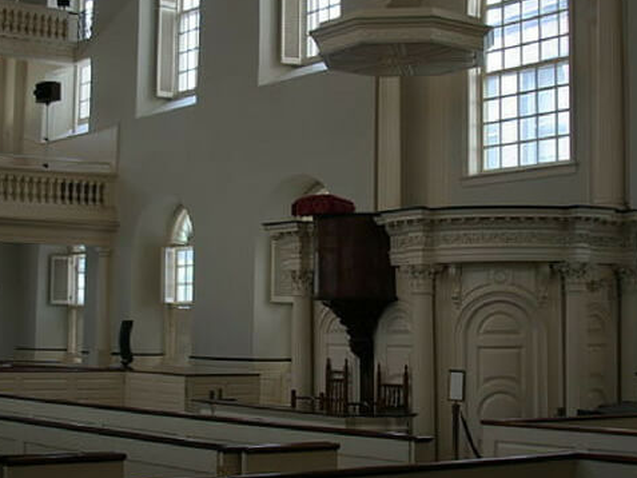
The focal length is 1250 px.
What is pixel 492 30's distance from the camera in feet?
47.9

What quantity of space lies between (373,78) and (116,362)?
847 cm

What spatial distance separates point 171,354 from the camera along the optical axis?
74.6ft

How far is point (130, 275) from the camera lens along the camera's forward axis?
22641 millimetres

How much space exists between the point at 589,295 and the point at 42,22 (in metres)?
14.9

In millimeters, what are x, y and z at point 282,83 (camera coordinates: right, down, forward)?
(-556, -2400, 19201)

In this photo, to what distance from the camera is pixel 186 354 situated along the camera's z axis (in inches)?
887

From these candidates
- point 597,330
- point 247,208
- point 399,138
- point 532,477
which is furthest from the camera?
point 247,208

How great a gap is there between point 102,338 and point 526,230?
11.8 metres

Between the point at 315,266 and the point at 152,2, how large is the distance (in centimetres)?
1053

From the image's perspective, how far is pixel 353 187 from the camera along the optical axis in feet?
57.4

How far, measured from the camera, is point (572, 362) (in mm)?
12907

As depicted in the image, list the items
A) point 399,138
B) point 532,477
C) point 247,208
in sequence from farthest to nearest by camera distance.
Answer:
point 247,208 → point 399,138 → point 532,477

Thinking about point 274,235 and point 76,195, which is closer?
point 274,235

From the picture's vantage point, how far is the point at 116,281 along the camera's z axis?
23024 mm

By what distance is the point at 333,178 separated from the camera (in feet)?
58.8

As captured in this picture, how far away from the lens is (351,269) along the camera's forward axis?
13776mm

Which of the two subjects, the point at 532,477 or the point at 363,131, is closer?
the point at 532,477

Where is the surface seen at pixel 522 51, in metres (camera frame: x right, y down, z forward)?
(2.59, -2.38, 15.86)

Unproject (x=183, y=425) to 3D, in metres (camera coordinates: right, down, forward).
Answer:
(-1.14, 1.57, 10.52)

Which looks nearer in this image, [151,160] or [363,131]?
[363,131]

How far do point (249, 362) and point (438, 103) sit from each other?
535 cm

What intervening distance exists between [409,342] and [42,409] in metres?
3.97
